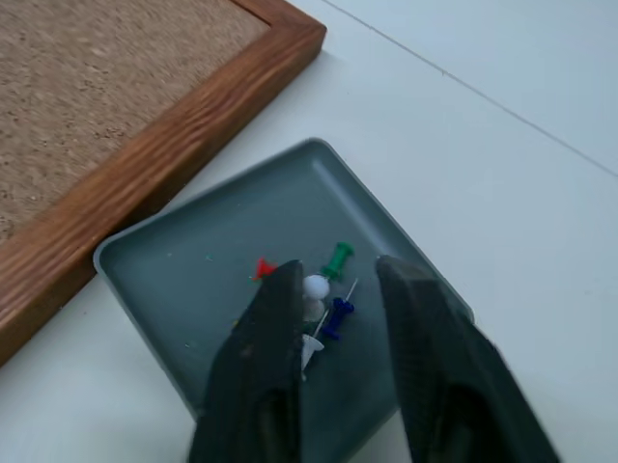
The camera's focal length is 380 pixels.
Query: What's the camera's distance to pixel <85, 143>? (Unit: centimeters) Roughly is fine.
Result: 12
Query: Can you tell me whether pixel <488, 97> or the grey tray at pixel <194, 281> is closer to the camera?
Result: grey tray at pixel <194, 281>
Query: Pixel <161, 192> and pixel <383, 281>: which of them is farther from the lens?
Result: pixel <161, 192>
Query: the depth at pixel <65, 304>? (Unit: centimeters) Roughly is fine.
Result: 11
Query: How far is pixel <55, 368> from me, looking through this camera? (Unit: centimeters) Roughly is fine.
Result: 10
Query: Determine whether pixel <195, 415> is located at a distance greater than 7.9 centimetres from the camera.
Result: Yes.
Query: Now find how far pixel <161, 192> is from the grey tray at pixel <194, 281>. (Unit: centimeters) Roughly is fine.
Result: 3
